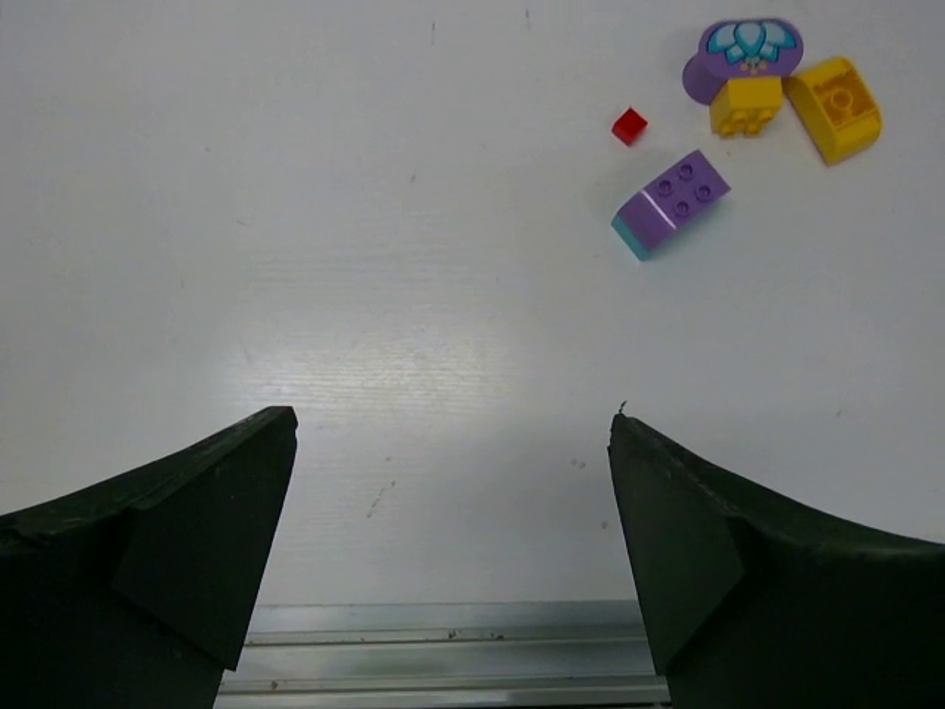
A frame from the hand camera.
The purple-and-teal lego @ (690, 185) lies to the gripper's right.
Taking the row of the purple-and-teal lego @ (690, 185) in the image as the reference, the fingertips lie below it.
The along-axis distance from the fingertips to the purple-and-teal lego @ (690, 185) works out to 8.2 in.
